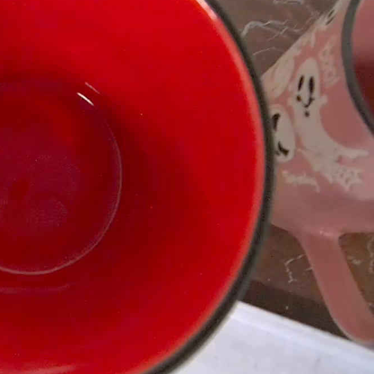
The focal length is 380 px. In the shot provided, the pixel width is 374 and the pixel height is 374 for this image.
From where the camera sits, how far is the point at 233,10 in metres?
0.269

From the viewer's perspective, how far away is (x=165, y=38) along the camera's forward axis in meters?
0.093

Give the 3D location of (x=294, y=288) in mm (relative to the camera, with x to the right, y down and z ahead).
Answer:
(53, 51, 250)

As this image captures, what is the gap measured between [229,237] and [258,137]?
1.9cm

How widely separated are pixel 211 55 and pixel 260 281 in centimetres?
17.8

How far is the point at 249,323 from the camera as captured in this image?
0.237 meters

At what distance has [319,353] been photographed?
9.62 inches

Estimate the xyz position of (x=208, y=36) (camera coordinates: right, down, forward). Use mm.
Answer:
(4, -30, 86)

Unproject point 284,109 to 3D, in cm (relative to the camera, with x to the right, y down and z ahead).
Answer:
(3.5, -2.9, 17.1)

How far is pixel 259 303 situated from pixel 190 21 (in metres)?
0.186

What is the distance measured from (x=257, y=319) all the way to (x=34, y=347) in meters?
0.171

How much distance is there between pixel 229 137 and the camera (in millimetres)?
91

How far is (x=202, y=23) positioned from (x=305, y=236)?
0.154m

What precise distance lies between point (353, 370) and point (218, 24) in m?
0.214

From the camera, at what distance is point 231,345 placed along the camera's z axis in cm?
23.4

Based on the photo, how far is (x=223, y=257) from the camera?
8.4cm

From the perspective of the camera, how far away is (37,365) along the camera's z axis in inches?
2.88

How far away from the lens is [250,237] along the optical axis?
81 millimetres
